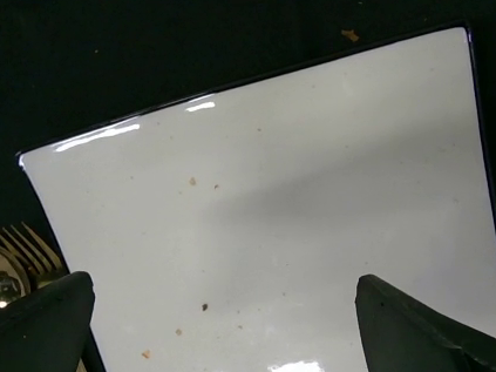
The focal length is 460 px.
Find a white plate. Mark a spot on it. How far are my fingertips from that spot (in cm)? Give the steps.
Where the fingertips would meet: pixel (222, 284), depth ≈ 14.9 cm
White plate: pixel (246, 202), depth ≈ 22.7 cm
Forward = object depth − fingertip depth = 22.7 − 14.9 = 7.8 cm
Right of the fingertips ≈ 0.9 cm
Down from the fingertips ≈ -3.0 cm
Distance = √(forward² + right² + down²) = √(7.8² + 0.9² + (-3.0)²) = 8.4 cm
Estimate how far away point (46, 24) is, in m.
0.230
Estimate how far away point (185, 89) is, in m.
0.225
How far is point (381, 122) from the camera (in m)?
0.206
